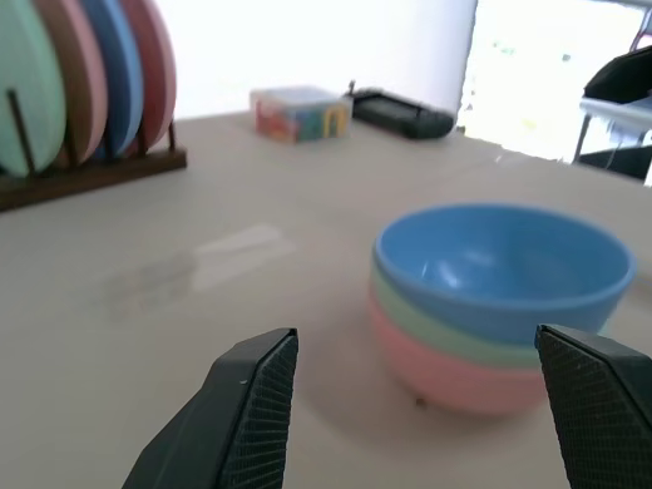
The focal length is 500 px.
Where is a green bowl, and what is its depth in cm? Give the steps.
Pixel: (438, 326)
Edge pixels: (371, 288), (521, 368)
Apparent size = sqrt((521 - 371)**2 + (368 - 288)**2) = 170 px
Real size ~ 8.4 cm
Distance = focal length * real size / apparent size = 500 * 8.4 / 170 = 24.7 cm
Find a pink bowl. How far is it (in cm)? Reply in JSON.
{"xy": [458, 380], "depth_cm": 24.1}
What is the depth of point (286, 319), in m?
0.342
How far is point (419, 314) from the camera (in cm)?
22.9
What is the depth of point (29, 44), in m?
0.419
